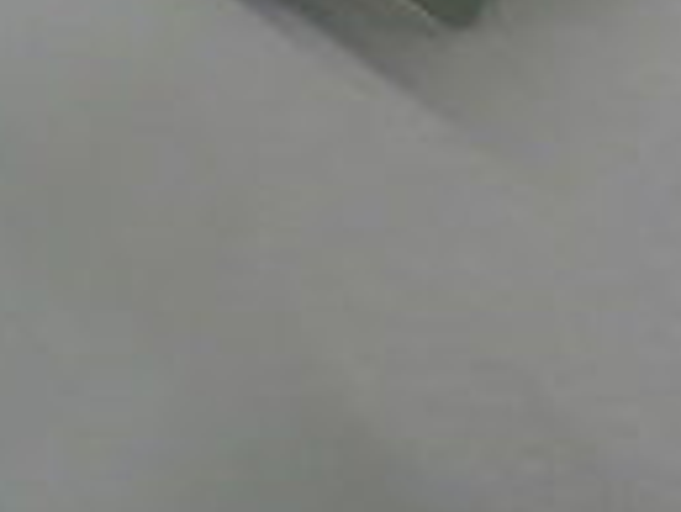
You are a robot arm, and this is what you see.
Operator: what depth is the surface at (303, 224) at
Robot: The surface at (303, 224) sits about 18.6cm away.
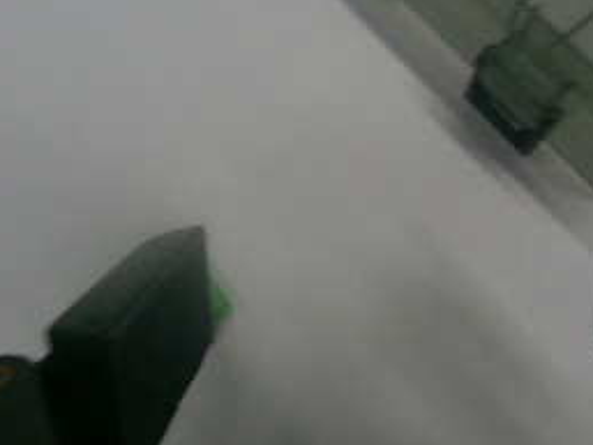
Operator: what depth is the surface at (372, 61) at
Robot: The surface at (372, 61) sits about 16.3cm away.
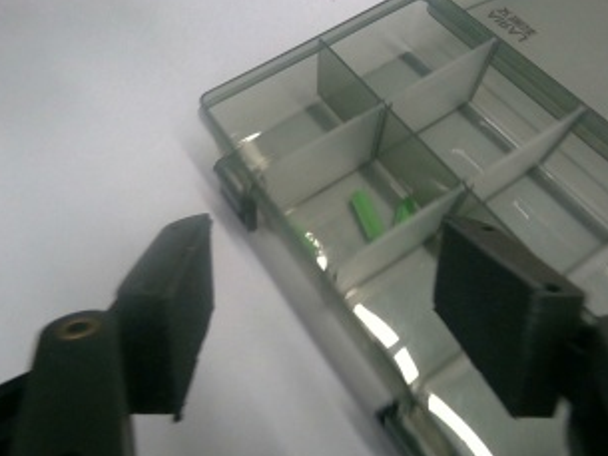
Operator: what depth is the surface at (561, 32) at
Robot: The surface at (561, 32) sits about 24.9cm away.
